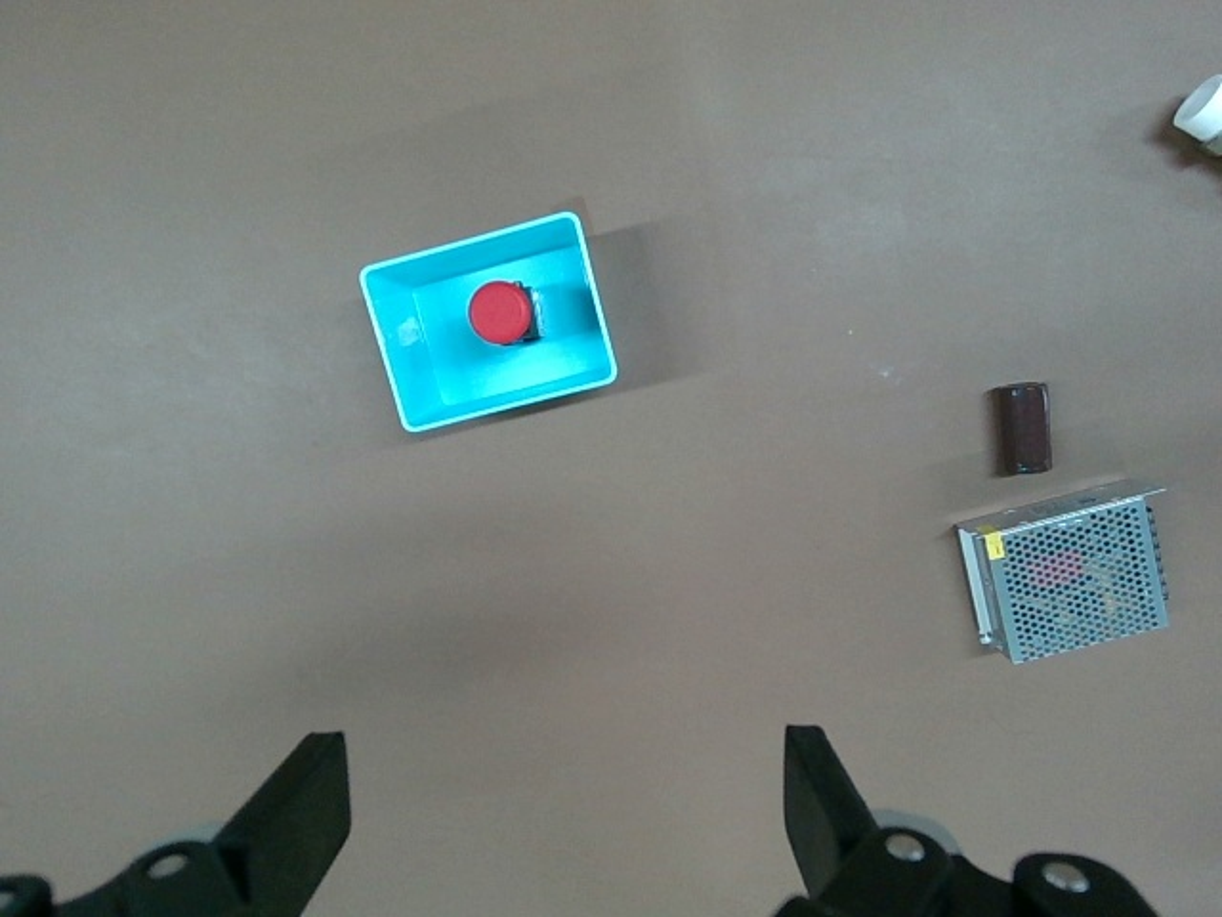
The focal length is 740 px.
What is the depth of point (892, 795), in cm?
58.0
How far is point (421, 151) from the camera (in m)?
0.517
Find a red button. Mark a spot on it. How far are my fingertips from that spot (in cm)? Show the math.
Where the fingertips would meet: at (570, 746), depth ≈ 16.4 cm
Red button: at (503, 310), depth ≈ 45.4 cm
Ahead = object depth - fingertip depth = 45.4 - 16.4 = 29.0 cm
Right of the fingertips ≈ -5.9 cm
Down from the fingertips ≈ -15.8 cm
Distance = √(ahead² + right² + down²) = √(29.0² + (-5.9)² + (-15.8)²) = 33.5 cm
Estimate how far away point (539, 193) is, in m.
0.518
